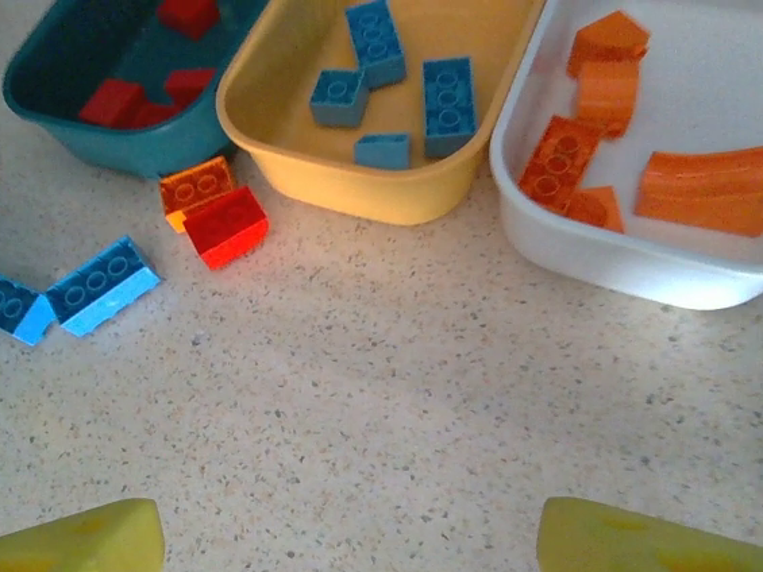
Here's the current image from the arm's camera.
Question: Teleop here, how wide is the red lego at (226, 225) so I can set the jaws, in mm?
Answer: 48 millimetres.

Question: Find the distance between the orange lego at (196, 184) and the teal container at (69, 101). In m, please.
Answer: 0.139 metres.

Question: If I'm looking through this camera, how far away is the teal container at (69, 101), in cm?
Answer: 39.8 centimetres.

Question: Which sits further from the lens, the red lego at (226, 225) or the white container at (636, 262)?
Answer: The red lego.

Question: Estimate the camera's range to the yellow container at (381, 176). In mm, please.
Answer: 267 millimetres.

